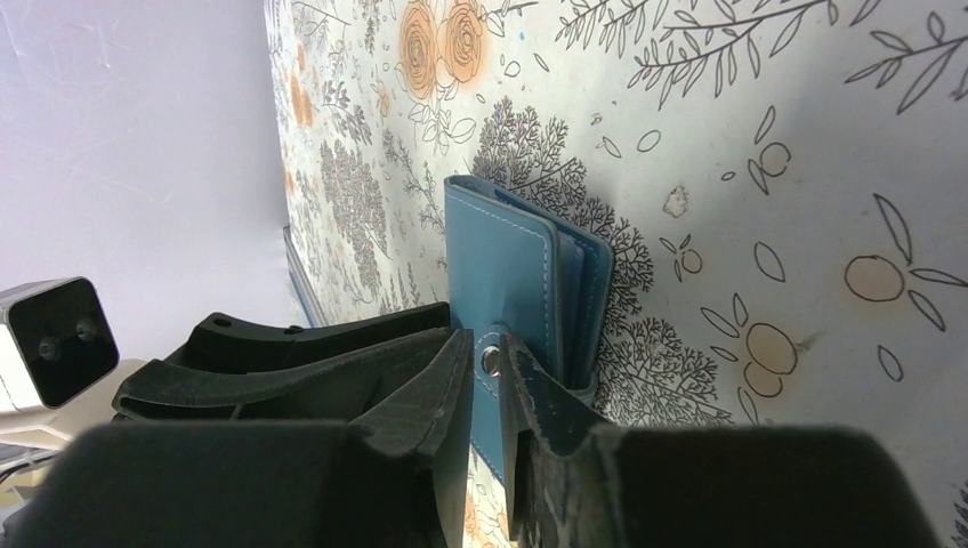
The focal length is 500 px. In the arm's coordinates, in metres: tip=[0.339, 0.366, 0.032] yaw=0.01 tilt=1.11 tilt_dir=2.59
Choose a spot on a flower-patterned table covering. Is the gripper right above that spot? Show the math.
Flower-patterned table covering: pixel (737, 130)
Spot straight below the gripper: (557, 319)
Gap right in the picture: about 0.054 m
Gap up in the picture: about 0.063 m
Picture right, in the arm's axes = (cos(yaw), sin(yaw)) = (cos(0.01), sin(0.01)) = (1.000, 0.010)
Picture up, in the arm's axes = (-sin(yaw), cos(yaw)) = (-0.010, 1.000)
Move = gap right * picture right + gap up * picture up = 0.054 * (1.000, 0.010) + 0.063 * (-0.010, 1.000) = (0.053, 0.064) m
New position = tip + move = (0.339, 0.366) + (0.053, 0.064) = (0.392, 0.430) m
Distance to move = sqrt(0.053^2 + 0.064^2) = 0.083 m
Lined up (within 0.02 m)? 0.083 >= 0.02, so no
